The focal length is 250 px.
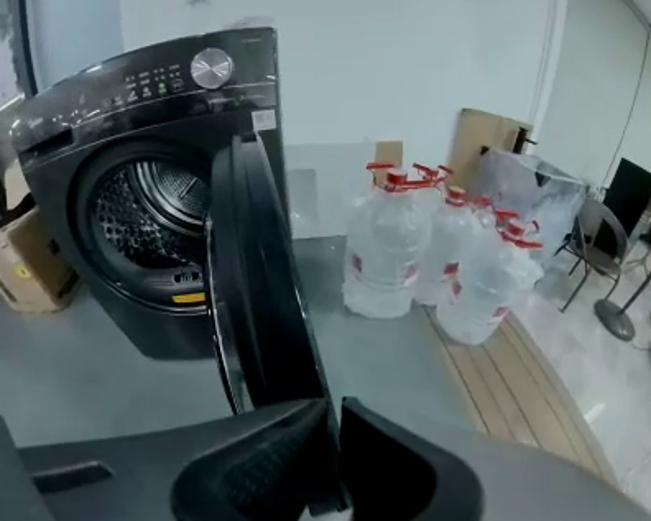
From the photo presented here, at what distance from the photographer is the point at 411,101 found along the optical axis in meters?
1.18

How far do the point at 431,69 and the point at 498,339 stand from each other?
1410 mm

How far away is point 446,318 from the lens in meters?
0.95

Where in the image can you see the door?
(255, 273)

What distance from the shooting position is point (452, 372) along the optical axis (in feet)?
2.67

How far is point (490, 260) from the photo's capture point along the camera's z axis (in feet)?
2.39

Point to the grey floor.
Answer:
(63, 354)

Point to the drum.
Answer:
(143, 217)

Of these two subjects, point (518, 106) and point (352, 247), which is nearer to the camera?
point (352, 247)

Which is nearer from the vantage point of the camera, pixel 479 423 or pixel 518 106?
pixel 479 423

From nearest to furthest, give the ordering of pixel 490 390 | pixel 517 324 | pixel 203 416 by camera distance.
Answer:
pixel 203 416
pixel 490 390
pixel 517 324

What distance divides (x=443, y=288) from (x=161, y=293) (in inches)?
40.63

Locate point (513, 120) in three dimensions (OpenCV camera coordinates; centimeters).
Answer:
(118.3, -92.5, 123.0)

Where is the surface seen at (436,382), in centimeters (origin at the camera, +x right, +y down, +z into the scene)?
(40.2, 44.2, 78.3)

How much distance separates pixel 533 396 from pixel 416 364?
53.9 cm

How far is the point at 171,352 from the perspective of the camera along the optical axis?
753 millimetres

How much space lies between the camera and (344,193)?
127.0 centimetres

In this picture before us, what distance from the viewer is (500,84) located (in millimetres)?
1109

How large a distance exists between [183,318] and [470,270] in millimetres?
959

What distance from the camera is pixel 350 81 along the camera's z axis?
1099 mm

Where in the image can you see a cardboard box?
[20,257]
